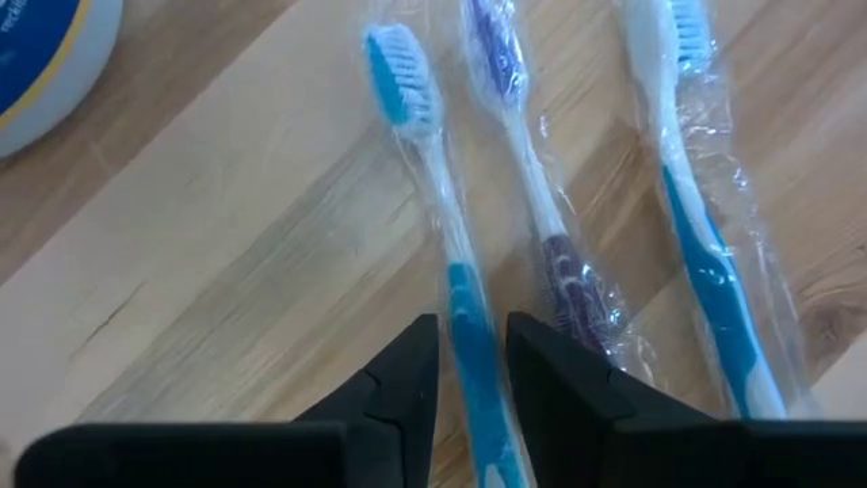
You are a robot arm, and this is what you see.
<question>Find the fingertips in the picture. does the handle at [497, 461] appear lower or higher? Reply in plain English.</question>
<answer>In the picture, the handle at [497, 461] appears lower than the fingertips.</answer>
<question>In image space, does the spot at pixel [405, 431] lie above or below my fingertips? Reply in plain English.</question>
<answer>In the photo, the spot at pixel [405, 431] is below the fingertips.</answer>
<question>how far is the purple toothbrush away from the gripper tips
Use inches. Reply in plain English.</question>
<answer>Straight-line range from the fingertips to the purple toothbrush: 3.0 inches.</answer>
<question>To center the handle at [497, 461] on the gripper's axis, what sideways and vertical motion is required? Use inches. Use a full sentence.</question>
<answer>The alignment correction needed for the handle at [497, 461] in the tool frame is 0.2 inches to the right and 1.3 inches down.</answer>
